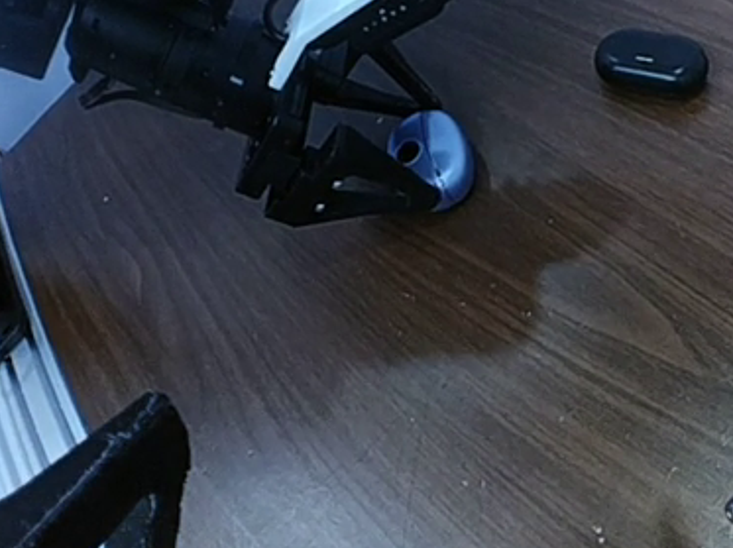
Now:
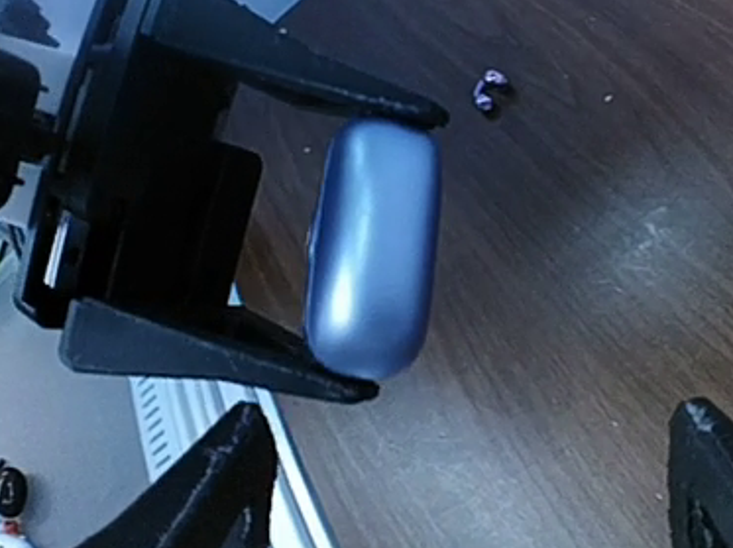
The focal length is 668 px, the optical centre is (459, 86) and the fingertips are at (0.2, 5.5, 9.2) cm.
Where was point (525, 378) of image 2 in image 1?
[321, 387]
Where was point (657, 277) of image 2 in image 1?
[432, 275]
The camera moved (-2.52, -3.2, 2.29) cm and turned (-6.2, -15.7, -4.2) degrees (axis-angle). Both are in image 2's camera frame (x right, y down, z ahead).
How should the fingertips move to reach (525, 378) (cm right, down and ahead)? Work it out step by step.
Same point in image 1: (321, 387)
Lens distortion: large, but it has little effect on this depth
With the camera's turn undone = (321, 387) rotated by (6.2, 15.7, 4.2) degrees = (490, 295)
Parallax in y = 295 − 378 = -83 px
Pixels from centre = 295 − 86 = 209 px
Depth = (focal length × move down − pixels from centre × move ahead) ÷ parallax = (668 × (-3.2) − 209 × 2.29) ÷ (-83) = (-2137.6 − 478.61) ÷ (-83) = -2616.21 ÷ (-83) = 31.5 cm
Right of the camera ≈ 3.3 cm
Down from the camera ≈ 14.8 cm
Offset = (right, down, depth) − fingertips = (3.3, 14.8, 31.5) − (0.2, 5.5, 9.2) = (3.1, 9.3, 22.3) cm
Between the fingers? no
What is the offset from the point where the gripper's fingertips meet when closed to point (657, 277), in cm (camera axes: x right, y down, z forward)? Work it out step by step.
Same point in image 1: (432, 275)
Lens distortion: too large to triangulate
Depth by eye ≈ 32.4 cm
Right of the camera ≈ 10.2 cm
Down from the camera ≈ 9.9 cm
Offset = (right, down, depth) − fingertips = (10.2, 9.9, 32.4) − (0.2, 5.5, 9.2) = (10.0, 4.4, 23.2) cm
Between the fingers? no
